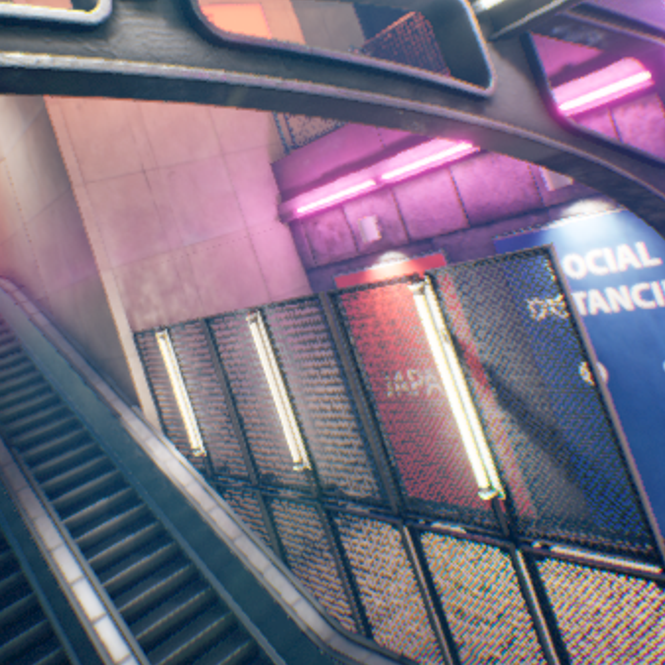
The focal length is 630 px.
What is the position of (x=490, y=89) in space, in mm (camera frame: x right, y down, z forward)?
(1051, -1663, 4256)

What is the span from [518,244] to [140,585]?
7070 millimetres

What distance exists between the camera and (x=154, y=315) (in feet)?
35.0

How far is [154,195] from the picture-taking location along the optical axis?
425 inches

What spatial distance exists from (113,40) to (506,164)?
7538 millimetres

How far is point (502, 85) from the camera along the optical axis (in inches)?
177

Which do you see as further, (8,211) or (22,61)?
(8,211)

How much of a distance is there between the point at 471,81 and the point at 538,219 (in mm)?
5189

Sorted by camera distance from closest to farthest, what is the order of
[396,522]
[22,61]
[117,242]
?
[22,61], [396,522], [117,242]

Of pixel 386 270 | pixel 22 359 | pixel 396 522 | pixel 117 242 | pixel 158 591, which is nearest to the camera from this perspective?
pixel 396 522

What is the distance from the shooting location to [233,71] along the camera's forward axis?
294 cm

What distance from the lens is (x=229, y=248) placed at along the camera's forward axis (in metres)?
11.8

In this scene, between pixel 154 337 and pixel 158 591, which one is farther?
pixel 154 337

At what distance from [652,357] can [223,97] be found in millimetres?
7435

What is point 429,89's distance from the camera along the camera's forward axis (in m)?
3.95

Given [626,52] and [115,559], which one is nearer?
[626,52]

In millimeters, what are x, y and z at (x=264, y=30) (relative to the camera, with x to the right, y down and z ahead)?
(-1455, -6585, 12733)

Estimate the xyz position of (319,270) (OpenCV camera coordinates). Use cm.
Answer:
(-32, -131, 1268)

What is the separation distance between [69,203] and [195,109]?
10.5 ft

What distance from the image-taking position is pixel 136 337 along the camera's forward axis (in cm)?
1028

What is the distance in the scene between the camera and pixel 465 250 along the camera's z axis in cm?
1020

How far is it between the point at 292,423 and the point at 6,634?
4545mm

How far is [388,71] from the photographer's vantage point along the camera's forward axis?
3604 mm
